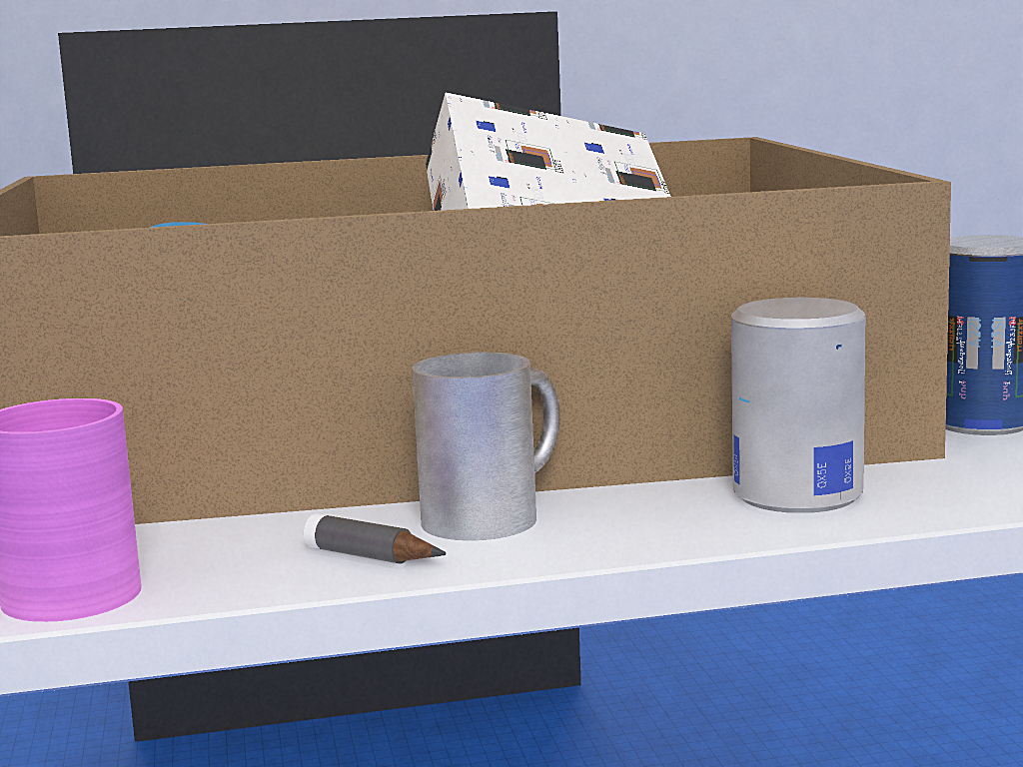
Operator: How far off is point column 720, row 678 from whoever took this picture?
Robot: Approximately 2.670 m
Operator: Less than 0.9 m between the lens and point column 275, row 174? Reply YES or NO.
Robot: NO
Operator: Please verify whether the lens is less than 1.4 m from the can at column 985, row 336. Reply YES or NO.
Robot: YES
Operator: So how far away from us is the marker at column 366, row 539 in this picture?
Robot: Approximately 0.801 m
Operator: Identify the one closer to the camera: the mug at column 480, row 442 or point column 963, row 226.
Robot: The mug at column 480, row 442
